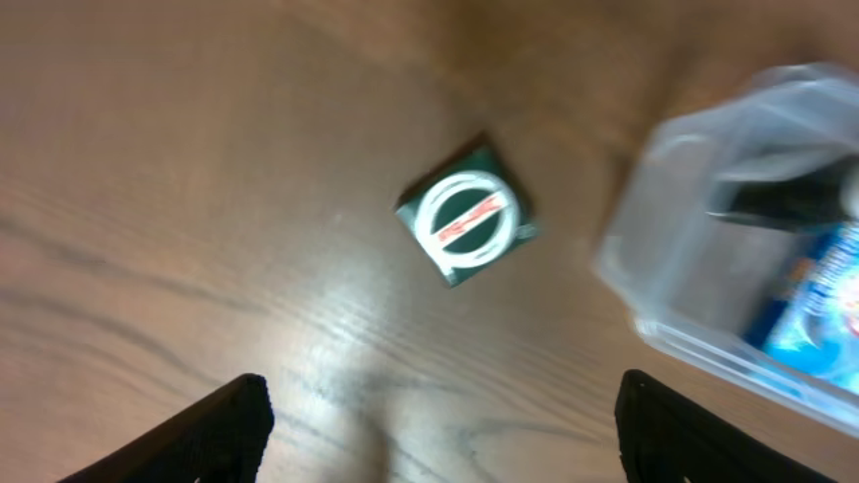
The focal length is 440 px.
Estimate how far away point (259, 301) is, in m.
0.29
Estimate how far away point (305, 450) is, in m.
0.32
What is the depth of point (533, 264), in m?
0.29
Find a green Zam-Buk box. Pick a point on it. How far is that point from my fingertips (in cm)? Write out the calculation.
Where the fingertips would meet: pixel (428, 396), depth ~ 9.5 cm
Green Zam-Buk box: pixel (463, 215), depth ~ 25.7 cm
Ahead = object depth - fingertip depth = 25.7 - 9.5 = 16.2 cm
Right of the fingertips ~ 1.9 cm
Down from the fingertips ~ -5.0 cm
Total distance = sqrt(ahead**2 + right**2 + down**2) = sqrt(16.2**2 + 1.9**2 + (-5.0)**2) = 17.1 cm
